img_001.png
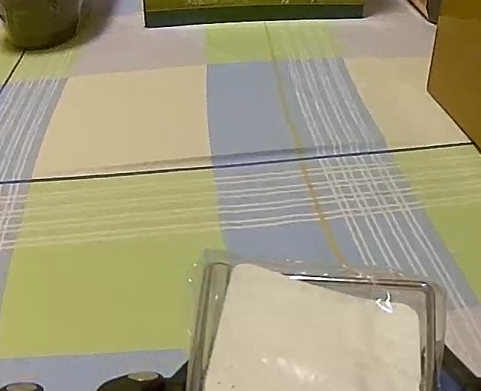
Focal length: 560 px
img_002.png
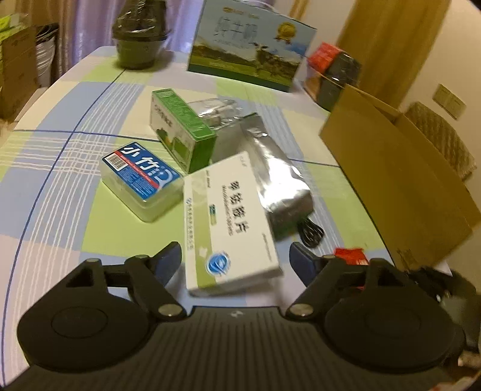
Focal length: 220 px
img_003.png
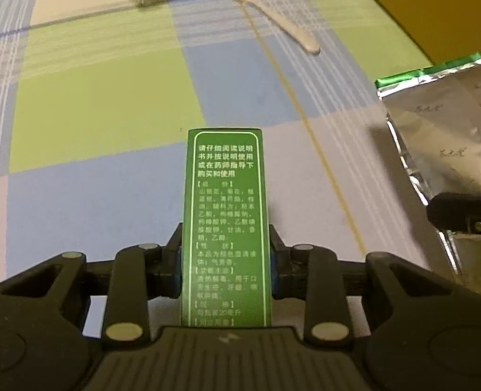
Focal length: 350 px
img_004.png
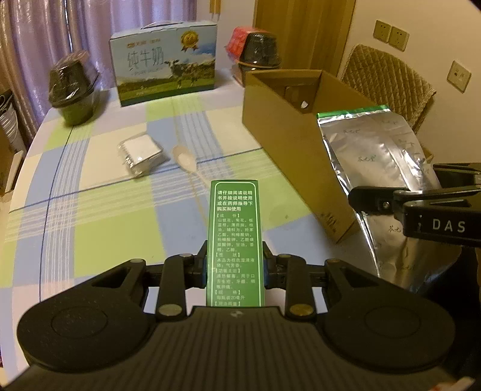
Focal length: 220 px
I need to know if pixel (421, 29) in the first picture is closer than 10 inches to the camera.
nope
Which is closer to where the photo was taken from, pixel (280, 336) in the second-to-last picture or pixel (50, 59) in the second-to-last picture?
That would be pixel (280, 336) in the second-to-last picture.
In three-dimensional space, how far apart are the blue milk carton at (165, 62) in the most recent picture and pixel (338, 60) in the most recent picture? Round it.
The distance is about 33 inches.
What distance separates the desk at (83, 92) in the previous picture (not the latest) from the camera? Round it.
The desk at (83, 92) in the previous picture (not the latest) sits about 10 inches away.
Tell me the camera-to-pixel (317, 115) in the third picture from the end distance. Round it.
About 21 inches.
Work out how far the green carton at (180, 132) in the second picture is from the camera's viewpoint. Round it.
That's 9 inches.
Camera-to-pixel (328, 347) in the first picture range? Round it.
Maybe 5 inches.
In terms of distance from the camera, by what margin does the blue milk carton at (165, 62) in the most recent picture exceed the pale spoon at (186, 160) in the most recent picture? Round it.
The gap is 3 inches.
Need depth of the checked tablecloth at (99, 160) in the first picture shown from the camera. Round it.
Maybe 18 inches.
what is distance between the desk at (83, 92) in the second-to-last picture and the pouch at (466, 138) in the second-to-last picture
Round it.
I get 10 inches.
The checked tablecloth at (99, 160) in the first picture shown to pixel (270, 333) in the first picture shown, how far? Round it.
Estimated: 14 inches.
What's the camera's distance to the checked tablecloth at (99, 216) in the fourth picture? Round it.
Maybe 13 inches.
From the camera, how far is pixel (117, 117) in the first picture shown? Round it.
The depth is 20 inches.
